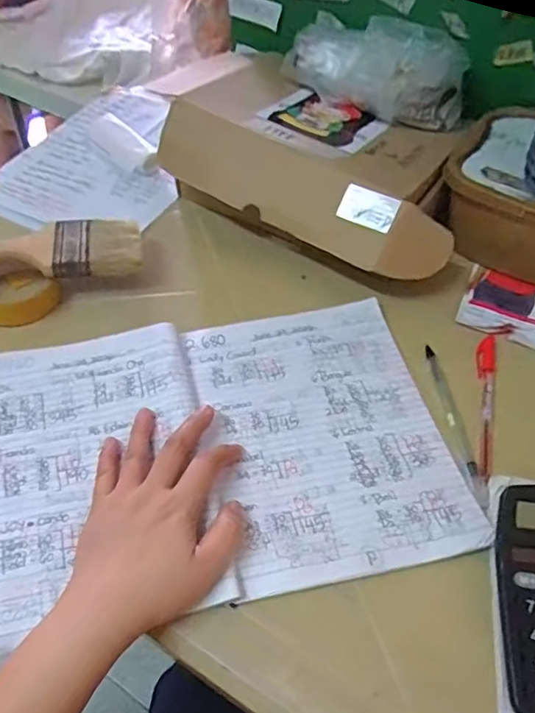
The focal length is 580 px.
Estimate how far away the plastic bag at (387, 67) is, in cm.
57.6
